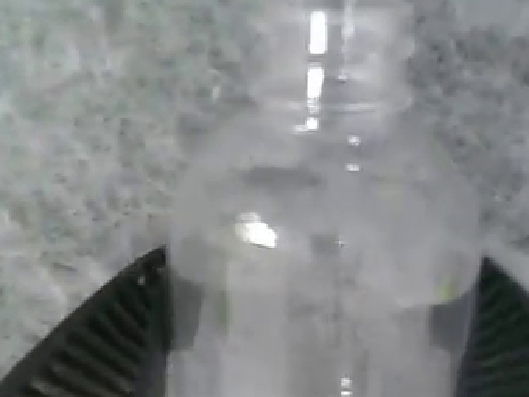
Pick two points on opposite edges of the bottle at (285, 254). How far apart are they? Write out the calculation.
Real size ≈ 5.0 cm
Edges: (168, 251), (479, 259)
Size in the image = √((479 - 168)² + (259 - 251)²) = 311 px
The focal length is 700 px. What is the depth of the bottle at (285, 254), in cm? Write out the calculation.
Distance = focal length × real size / size in the image = 700 × 5.0 / 311 = 11.3 cm
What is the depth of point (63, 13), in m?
0.106
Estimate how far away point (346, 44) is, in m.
0.100
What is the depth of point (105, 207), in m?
0.119
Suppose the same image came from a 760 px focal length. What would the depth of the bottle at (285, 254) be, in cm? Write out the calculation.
Distance = focal length × real size / size in the image = 760 × 5.0 / 311 = 12.2 cm
